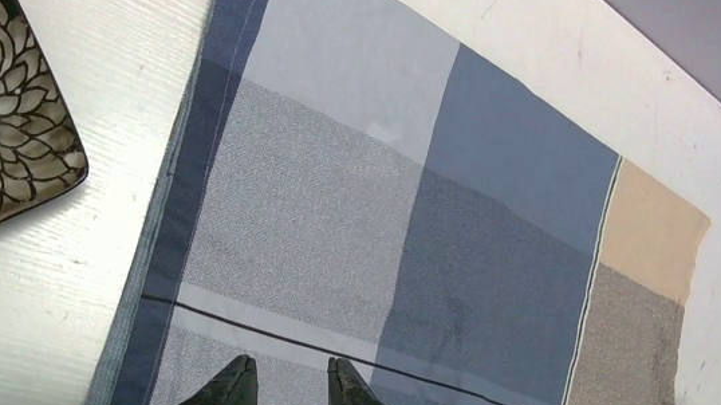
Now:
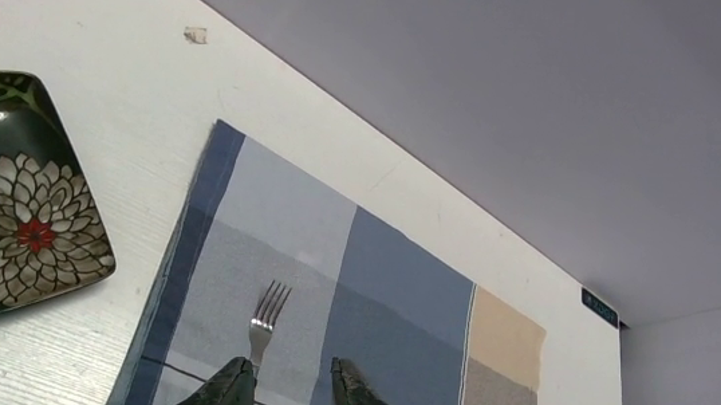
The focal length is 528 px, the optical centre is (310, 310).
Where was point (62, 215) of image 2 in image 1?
[3, 87]
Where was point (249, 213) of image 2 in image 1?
[296, 66]
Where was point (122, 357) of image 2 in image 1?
[117, 296]
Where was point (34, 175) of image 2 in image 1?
out of view
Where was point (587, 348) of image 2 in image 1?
out of view
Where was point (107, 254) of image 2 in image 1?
[75, 148]
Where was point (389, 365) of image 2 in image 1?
[490, 281]
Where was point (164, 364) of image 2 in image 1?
[175, 303]
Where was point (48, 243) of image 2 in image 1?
out of view
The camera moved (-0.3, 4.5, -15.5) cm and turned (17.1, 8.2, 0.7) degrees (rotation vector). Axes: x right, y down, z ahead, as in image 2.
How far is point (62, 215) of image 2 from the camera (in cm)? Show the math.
Match in image 1: (3, 87)
Lens distortion: small
Without the rotation = (3, 87) rotated by (-17.1, -8.2, -0.7) degrees = (-80, 248)
Shift in x = -80 - 62 = -142 px
Pixels from centre = -80 - 310 = -390 px
Depth = (focal length * move right - pixels from centre * move ahead) / shift = (528 * (-0.3) - (-390) * (-15.5)) / (-142) = (-158.4 - 6045) / (-142) = -6203.4 / (-142) = 43.7 cm
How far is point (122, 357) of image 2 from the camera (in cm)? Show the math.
Match in image 1: (117, 296)
Lens distortion: small
Without the rotation = (117, 296) rotated by (-17.1, -8.2, -0.7) degrees = (16, 465)
Shift in y = 465 - 357 = 108 px
Pixels from centre = 465 - 310 = 155 px
Depth = (focal length * move down - pixels from centre * move ahead) / shift = (528 * 4.5 - 155 * (-15.5)) / 108 = (2376 - (-2402.5)) / 108 = 4778.5 / 108 = 44.2 cm
